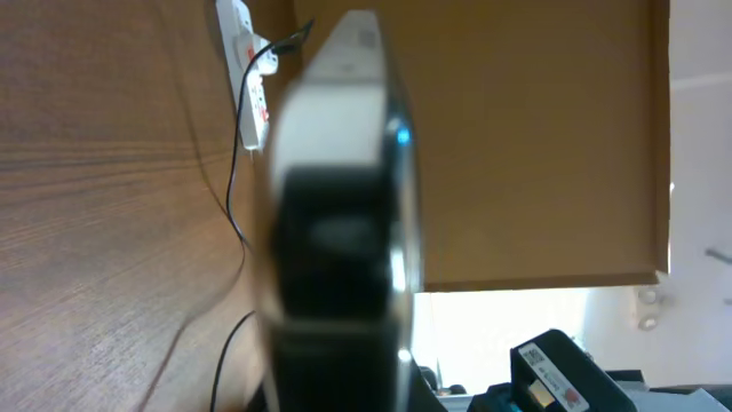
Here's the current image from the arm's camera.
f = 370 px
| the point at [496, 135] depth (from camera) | 83.5 cm |
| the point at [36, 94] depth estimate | 24.6 cm |
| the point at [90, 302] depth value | 26.8 cm |
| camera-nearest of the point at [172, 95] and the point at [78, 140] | the point at [78, 140] |
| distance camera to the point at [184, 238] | 38.0 cm |
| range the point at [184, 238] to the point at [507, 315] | 184.2 cm |
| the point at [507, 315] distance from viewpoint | 189.6 cm |
